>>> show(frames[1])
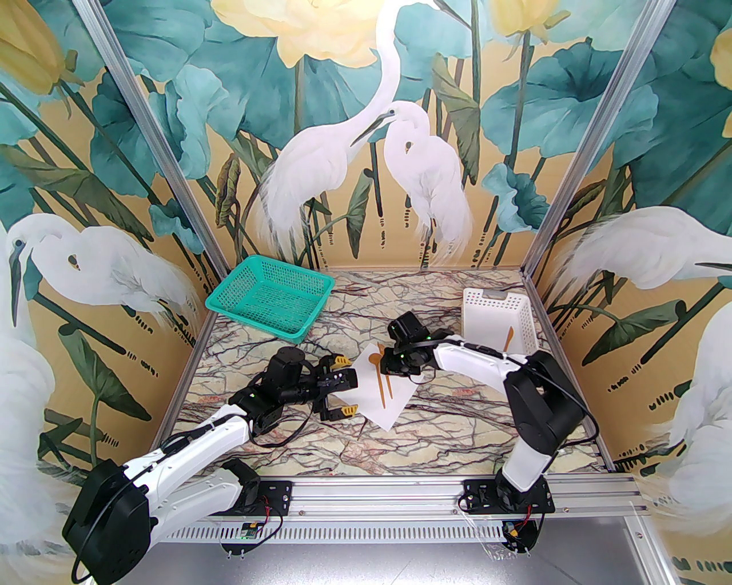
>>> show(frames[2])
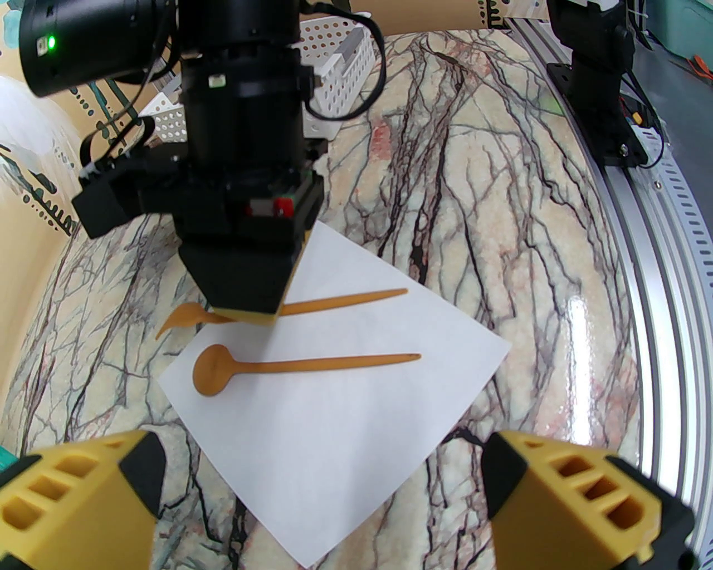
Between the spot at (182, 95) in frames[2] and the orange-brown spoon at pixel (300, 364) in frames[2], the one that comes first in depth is the spot at (182, 95) in frames[2].
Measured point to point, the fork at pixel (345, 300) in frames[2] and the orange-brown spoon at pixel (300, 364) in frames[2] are 5.8 centimetres apart.
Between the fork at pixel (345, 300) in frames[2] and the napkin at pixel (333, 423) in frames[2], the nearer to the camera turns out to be the napkin.
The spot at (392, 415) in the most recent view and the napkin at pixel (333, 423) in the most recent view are 3.8 centimetres apart.
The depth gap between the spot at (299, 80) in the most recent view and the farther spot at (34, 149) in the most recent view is 29.4 centimetres.
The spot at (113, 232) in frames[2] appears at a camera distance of 44.3 centimetres.
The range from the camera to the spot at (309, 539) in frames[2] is 18.8 centimetres.
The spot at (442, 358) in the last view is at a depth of 22.9 centimetres.
